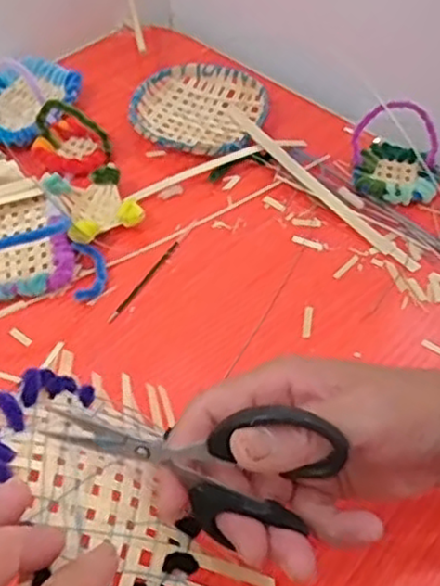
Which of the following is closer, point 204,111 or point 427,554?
point 427,554

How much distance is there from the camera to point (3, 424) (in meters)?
0.29

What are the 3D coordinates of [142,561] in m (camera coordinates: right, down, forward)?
(-0.030, 0.104, 0.270)

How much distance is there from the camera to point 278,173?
1.731ft

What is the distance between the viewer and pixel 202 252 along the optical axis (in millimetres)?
492

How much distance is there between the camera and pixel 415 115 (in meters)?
0.50

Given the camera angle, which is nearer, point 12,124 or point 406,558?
point 406,558

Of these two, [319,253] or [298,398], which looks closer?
[298,398]

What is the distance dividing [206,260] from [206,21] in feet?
1.15

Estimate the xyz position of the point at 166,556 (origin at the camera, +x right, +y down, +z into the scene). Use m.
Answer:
(-0.021, 0.104, 0.275)

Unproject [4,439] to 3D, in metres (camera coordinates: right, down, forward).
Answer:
(-0.086, 0.058, 0.285)

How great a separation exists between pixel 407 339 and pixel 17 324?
251mm

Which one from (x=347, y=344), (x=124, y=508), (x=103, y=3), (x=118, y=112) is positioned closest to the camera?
(x=124, y=508)

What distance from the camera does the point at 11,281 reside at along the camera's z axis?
0.48 metres

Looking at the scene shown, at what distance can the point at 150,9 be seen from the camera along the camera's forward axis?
0.72 metres

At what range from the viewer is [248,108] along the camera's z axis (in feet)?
1.94

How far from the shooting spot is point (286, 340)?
0.44 metres

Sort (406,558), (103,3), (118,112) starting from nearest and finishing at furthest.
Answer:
(406,558), (118,112), (103,3)

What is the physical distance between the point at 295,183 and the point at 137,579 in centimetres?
33.4

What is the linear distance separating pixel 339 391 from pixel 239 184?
29.0 cm

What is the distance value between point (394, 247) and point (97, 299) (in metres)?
0.21

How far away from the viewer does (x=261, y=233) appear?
1.655 feet

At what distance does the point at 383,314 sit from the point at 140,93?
0.918 ft
